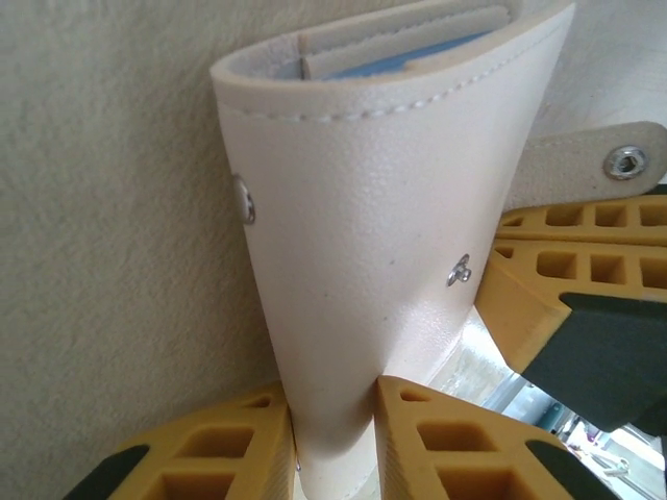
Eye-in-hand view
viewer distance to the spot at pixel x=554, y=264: 0.12m
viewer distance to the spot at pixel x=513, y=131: 0.07m
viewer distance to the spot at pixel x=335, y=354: 0.06m
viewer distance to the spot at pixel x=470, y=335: 0.19m
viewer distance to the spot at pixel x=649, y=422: 0.12m
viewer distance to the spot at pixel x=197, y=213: 0.06m
